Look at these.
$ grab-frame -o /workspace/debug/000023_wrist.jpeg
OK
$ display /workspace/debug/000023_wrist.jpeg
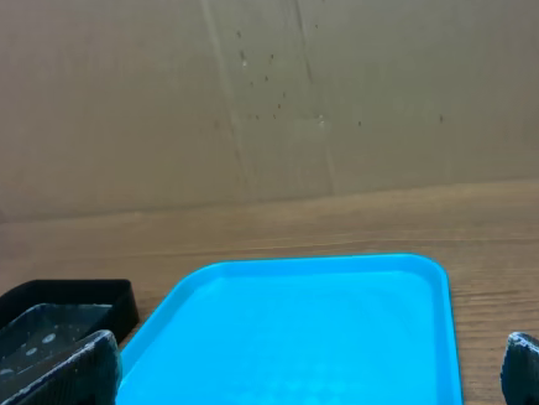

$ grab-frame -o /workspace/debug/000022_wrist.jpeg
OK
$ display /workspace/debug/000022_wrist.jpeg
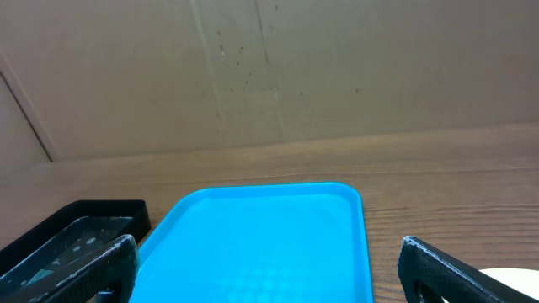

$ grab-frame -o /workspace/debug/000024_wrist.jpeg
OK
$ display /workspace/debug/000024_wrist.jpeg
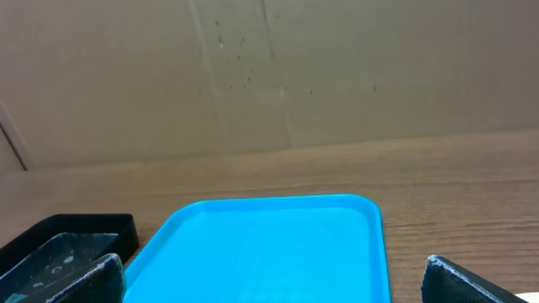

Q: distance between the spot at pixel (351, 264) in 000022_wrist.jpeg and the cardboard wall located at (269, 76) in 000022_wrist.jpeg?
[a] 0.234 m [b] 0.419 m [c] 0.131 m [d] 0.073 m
[b]
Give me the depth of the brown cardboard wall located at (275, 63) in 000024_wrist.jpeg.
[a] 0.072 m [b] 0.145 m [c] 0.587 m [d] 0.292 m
[c]
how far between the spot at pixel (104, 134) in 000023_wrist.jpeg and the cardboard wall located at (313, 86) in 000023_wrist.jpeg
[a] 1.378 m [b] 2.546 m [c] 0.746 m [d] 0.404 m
[d]
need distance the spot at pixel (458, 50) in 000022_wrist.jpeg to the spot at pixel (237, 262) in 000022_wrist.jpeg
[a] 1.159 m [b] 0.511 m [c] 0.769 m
[b]
